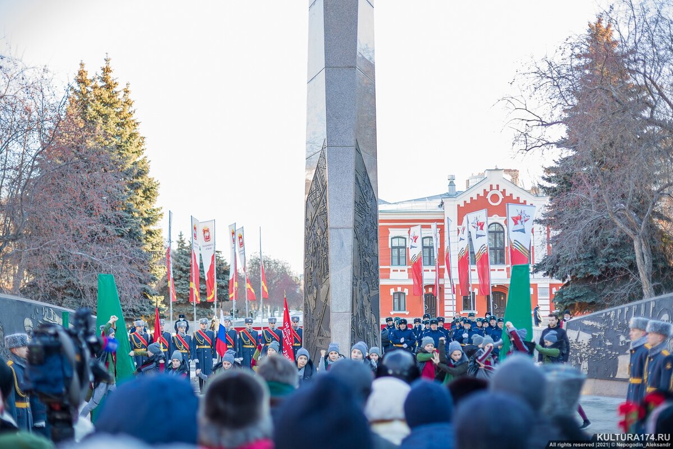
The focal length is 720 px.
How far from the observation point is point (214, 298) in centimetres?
3106

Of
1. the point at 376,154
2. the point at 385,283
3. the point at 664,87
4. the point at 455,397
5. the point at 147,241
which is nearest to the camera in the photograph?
the point at 455,397

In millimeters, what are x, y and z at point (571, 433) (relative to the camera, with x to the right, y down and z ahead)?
(1282, 1140, 3941)

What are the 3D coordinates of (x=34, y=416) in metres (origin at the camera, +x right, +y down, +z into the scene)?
(-3.55, 2.26, 8.47)

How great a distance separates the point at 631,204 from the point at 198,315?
31713mm

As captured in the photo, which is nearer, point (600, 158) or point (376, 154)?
point (376, 154)

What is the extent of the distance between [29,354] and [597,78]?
17223mm

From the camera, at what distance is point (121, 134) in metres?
36.4

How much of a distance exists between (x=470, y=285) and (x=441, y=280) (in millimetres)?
13413

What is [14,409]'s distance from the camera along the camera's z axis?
23.4ft

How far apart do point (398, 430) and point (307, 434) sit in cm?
170

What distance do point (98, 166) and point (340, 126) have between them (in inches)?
541

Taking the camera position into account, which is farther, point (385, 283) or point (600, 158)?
point (385, 283)

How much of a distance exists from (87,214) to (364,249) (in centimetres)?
1641

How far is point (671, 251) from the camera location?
25125 millimetres

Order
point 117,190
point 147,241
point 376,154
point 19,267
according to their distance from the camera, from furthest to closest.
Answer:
point 147,241, point 117,190, point 19,267, point 376,154

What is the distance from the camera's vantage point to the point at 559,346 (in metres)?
12.1

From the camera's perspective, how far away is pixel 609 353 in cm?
1565

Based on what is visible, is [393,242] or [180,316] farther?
[393,242]

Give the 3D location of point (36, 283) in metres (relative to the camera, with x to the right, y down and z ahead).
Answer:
(-10.17, 2.01, 24.44)

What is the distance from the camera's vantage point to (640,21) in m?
17.8

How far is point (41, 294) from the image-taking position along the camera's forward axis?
22.5 m

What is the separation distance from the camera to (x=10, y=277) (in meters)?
23.0
